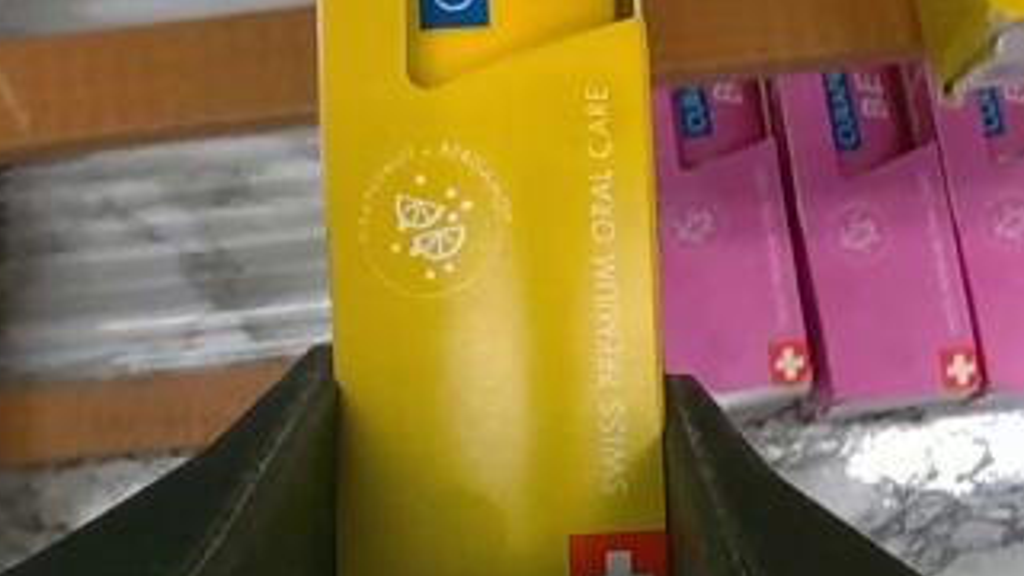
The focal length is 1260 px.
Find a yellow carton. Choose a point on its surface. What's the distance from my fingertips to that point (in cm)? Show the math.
Where the fingertips would meet: at (517, 400), depth ≈ 14.9 cm
Yellow carton: at (488, 155), depth ≈ 12.8 cm
Forward = object depth − fingertip depth = 12.8 − 14.9 = -2.1 cm
Right of the fingertips ≈ -0.2 cm
Down from the fingertips ≈ -2.8 cm
Straight-line distance = √(forward² + right² + down²) = √((-2.1)² + (-0.2)² + (-2.8)²) = 3.5 cm
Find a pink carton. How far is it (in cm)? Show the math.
Pixel: (888, 292)
Edge pixels: (801, 247), (950, 228)
Size in the image = √((950 − 801)² + (247 − 228)²) = 150 px
Real size ≈ 3.7 cm
Distance = focal length × real size / size in the image = 1260 × 3.7 / 150 = 31.1 cm
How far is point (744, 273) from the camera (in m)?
0.306
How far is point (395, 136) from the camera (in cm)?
12.9
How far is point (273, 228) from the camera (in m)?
0.370
